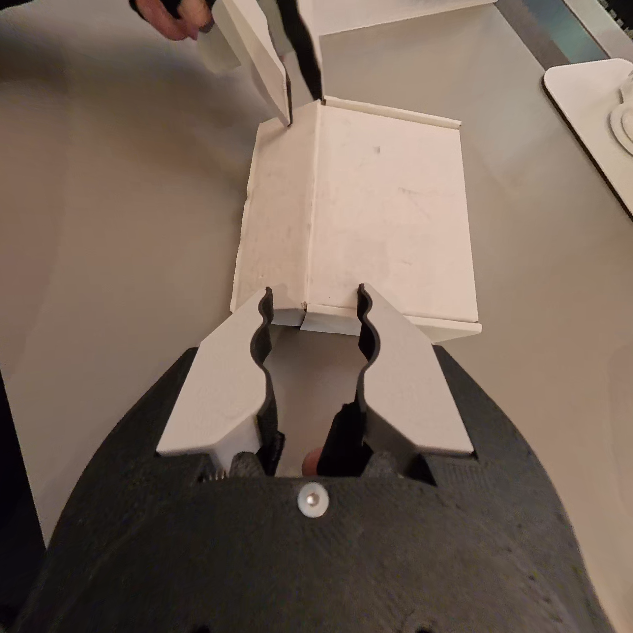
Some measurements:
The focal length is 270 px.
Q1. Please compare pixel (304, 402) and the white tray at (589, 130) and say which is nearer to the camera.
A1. Going with pixel (304, 402).

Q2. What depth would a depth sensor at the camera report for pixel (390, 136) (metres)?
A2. Approximately 0.182 metres.

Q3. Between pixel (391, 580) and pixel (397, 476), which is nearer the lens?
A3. The nearer one is pixel (391, 580).

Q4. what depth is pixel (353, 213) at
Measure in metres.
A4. Looks like 0.163 metres.

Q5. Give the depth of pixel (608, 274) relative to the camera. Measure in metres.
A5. 0.252 metres or so.

